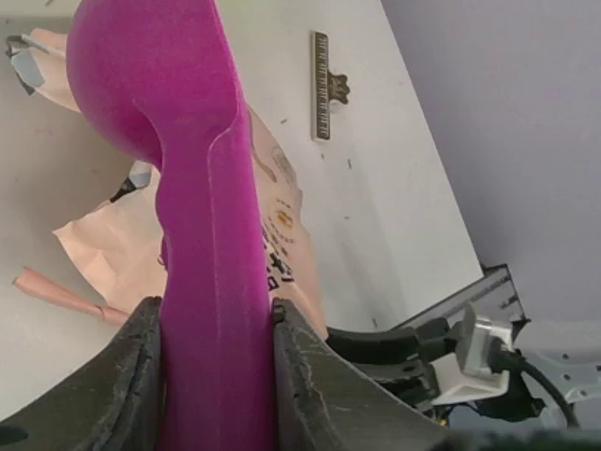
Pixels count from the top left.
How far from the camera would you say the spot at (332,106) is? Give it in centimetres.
74.9 cm
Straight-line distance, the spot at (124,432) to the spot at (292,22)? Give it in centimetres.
71.4 cm
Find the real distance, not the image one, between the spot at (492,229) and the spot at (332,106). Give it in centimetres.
33.8 cm
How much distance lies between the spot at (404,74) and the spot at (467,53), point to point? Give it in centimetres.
9.6 cm
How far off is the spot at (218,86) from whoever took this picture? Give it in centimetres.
15.4 cm
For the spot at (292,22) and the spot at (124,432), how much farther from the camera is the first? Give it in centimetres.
66.6 cm
